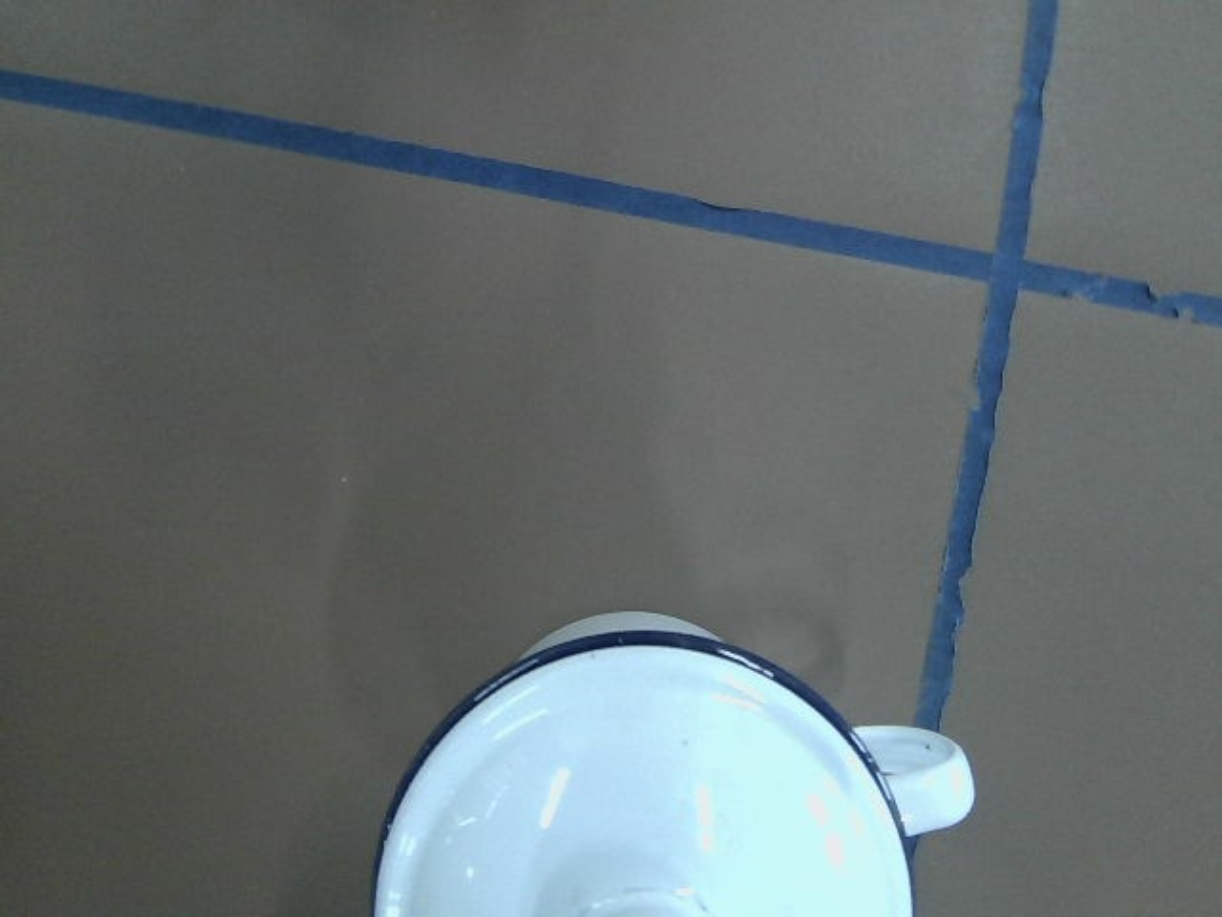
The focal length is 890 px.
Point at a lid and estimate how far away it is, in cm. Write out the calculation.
Location: (625, 736)
Opposite edges: (407, 774), (877, 774)
Span in pixels = 877 − 407 = 470 px
Actual span ≈ 9.5 cm
Depth = focal length × actual span ÷ span in pixels = 890 × 9.5 ÷ 470 = 18.0 cm
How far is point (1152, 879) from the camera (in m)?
0.279
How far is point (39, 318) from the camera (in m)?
0.288
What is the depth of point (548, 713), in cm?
17.4
